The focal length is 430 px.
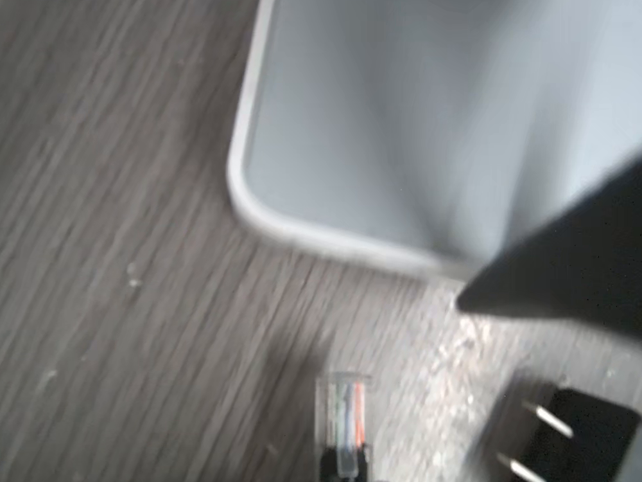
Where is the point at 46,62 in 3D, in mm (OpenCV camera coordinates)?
(-58, -35, 95)

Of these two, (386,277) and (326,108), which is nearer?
(326,108)

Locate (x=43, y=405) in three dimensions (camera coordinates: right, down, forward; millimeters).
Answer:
(-58, 32, 91)

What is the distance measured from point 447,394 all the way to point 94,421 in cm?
8.2

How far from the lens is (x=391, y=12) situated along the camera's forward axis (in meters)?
0.09

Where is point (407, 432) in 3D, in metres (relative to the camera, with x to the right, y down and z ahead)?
(0.022, 0.045, 0.104)

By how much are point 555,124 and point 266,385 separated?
0.08 meters

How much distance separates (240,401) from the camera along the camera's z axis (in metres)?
0.10

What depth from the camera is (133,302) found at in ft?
0.31

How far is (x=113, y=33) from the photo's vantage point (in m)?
0.10

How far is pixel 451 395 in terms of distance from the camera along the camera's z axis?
0.350 feet

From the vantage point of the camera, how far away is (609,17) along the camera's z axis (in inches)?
3.82

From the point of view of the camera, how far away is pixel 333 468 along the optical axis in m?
0.08

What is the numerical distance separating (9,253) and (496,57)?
0.11 m

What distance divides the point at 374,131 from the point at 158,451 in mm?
79

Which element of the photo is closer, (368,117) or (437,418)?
(368,117)

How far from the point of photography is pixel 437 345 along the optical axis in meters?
0.11

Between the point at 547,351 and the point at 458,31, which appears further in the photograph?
the point at 547,351

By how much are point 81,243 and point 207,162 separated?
0.103 feet

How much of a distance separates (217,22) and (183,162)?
0.103ft

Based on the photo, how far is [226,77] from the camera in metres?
0.10
